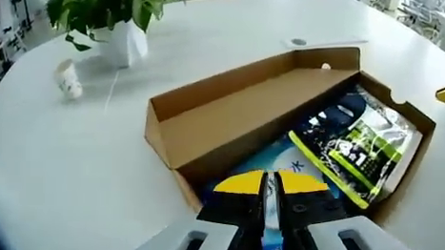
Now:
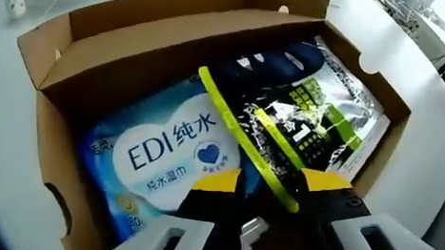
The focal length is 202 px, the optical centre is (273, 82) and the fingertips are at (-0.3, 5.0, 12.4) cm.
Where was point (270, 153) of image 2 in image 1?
[344, 176]
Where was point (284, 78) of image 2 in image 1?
[342, 126]
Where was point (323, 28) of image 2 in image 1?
[360, 76]
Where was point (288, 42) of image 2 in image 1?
[337, 96]
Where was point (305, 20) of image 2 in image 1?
[346, 76]
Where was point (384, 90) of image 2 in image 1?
[413, 113]
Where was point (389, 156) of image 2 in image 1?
[420, 161]
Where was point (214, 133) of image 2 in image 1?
[305, 171]
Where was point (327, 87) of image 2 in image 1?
[371, 123]
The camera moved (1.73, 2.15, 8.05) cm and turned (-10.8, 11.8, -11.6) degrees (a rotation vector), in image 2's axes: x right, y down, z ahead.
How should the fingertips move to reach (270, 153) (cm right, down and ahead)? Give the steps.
Same point in image 1: (344, 176)
Lens distortion: too large to triangulate
Depth ~ 13.4 cm
Right of the camera ~ -0.2 cm
Down from the camera ~ 4.9 cm
From the fingertips = (right, down, depth) - fingertips = (-0.2, 4.9, 13.4) - (-0.3, 5.0, 12.4) = (0.1, -0.1, 1.0) cm
Would the fingertips close on that exact spot? maybe
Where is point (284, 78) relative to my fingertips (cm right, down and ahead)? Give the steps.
Same point in image 1: (342, 126)
Lens distortion: too large to triangulate
Depth ~ 17.8 cm
Right of the camera = (x - centre x) * depth / focal length = (284 - 273) * 17.8 / 202 = 1.0 cm
Down from the camera = (y - centre y) * depth / focal length = (78 - 82) * 17.8 / 202 = -0.4 cm
From the fingertips = (right, down, depth) - fingertips = (1.0, -0.4, 17.8) - (-0.3, 5.0, 12.4) = (1.3, -5.4, 5.4) cm
Would the fingertips close on that exact spot? no
